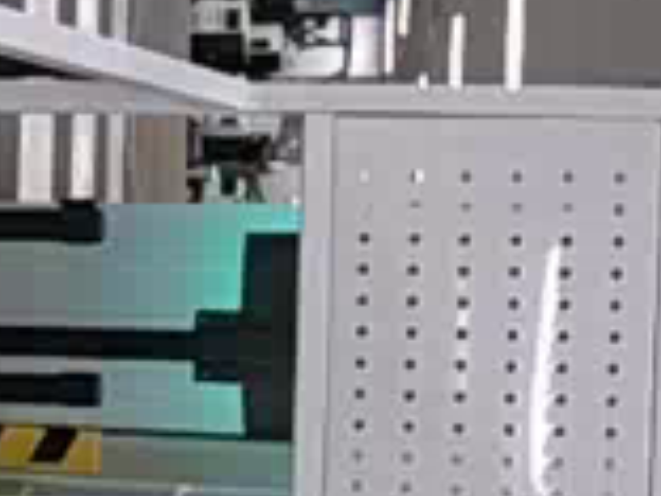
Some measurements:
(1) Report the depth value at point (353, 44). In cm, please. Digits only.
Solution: 726.8
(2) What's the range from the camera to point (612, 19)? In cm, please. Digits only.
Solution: 452.7
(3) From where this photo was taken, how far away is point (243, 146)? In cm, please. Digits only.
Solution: 714.7
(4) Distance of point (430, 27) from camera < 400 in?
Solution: yes
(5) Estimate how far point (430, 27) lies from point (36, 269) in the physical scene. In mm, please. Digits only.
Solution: 5626
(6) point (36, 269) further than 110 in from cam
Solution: no
